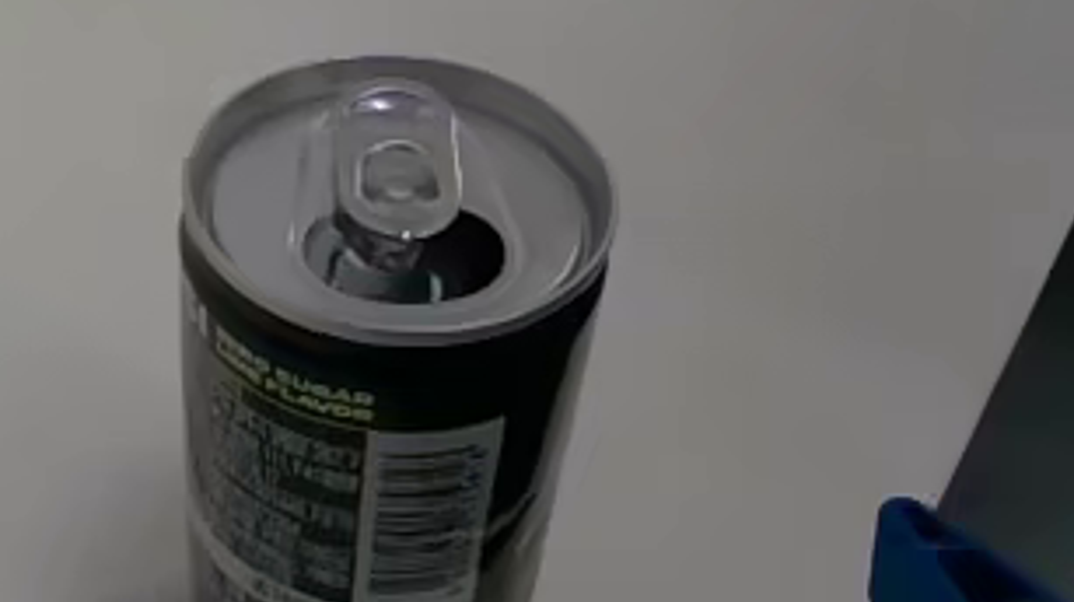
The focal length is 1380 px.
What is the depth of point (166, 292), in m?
0.292
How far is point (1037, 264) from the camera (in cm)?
31.5
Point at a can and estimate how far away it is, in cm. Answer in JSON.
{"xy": [386, 323], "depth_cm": 15.0}
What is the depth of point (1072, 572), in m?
1.223
